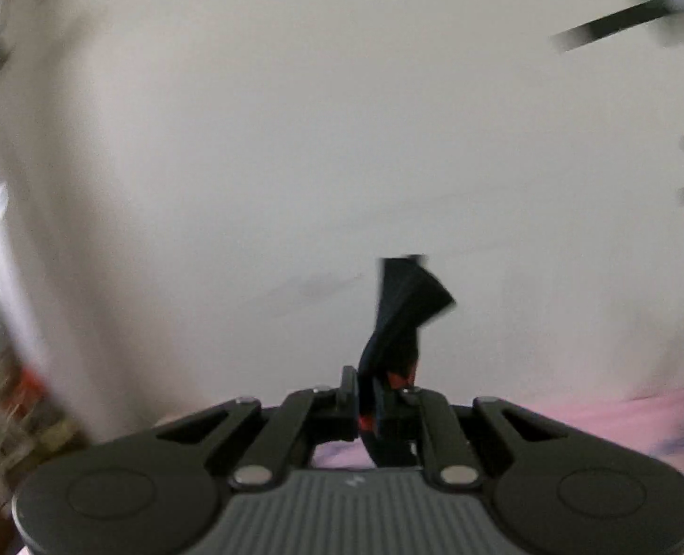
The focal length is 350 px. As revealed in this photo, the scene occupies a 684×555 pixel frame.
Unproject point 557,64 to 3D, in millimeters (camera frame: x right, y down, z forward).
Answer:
(180, -187, 219)

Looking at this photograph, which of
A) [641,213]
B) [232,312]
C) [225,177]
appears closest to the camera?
[641,213]

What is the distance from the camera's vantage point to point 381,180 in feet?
1.062

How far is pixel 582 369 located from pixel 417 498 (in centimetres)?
36.6

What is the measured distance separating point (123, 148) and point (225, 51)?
24.0 centimetres

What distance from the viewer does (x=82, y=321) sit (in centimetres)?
62.5

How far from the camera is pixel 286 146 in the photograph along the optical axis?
345 mm

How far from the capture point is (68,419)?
1.857 feet

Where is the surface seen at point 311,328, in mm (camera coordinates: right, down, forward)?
(-38, 61, 425)

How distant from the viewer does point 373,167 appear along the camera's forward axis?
0.322 metres

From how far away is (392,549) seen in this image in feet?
0.141

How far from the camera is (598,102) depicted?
0.218 metres

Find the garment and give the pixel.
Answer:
(406, 305)

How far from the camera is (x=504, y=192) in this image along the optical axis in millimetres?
285

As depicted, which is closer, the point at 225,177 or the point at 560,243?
the point at 560,243

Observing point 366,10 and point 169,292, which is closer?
point 366,10

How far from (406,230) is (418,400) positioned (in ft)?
0.855

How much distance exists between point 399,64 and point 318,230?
0.616 feet
